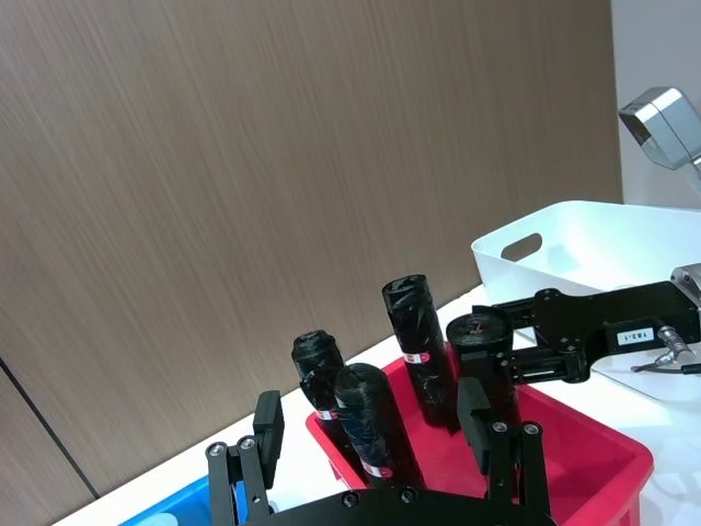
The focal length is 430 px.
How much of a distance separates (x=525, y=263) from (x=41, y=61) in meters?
0.641

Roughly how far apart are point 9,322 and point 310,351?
0.328 meters

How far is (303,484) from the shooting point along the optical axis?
1.486 ft

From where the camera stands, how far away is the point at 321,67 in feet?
1.784

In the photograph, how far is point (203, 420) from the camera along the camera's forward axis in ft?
1.834

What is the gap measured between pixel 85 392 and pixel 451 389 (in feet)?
1.351

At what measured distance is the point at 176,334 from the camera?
52.5 centimetres

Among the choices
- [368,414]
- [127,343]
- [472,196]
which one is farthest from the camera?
[472,196]

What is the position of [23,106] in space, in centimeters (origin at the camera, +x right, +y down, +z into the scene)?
(-32.4, -14.8, 42.1)

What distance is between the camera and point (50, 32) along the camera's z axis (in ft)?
1.378

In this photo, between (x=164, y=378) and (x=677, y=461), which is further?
(x=164, y=378)

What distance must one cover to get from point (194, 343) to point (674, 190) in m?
0.849

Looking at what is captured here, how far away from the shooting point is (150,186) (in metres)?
0.484

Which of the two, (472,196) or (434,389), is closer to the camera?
(434,389)

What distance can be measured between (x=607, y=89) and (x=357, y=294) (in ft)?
1.981

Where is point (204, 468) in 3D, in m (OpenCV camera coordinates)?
(-0.179, 0.256, 0.517)

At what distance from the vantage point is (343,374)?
0.317 meters

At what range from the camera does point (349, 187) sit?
59.2 cm

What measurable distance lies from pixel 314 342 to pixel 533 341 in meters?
0.311

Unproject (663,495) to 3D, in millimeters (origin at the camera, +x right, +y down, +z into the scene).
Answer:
(241, 186, 332)

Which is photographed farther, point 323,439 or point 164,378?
point 164,378

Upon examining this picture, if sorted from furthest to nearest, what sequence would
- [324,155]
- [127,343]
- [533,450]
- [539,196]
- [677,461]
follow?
[539,196] → [324,155] → [127,343] → [677,461] → [533,450]

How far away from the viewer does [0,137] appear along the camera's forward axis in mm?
417
